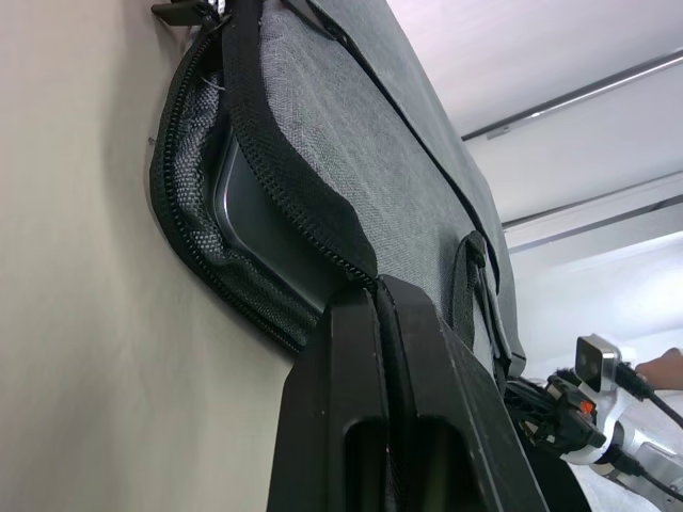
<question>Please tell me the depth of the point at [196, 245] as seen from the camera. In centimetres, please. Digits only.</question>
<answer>10.0</answer>
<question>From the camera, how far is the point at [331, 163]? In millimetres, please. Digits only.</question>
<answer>124</answer>
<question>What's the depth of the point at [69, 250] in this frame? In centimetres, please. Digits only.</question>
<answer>8.2</answer>
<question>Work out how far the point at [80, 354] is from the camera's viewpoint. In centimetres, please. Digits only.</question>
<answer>7.8</answer>
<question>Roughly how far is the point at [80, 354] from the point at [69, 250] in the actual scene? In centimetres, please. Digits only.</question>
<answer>2.0</answer>
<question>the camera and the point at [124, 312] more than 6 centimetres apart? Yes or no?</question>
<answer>yes</answer>
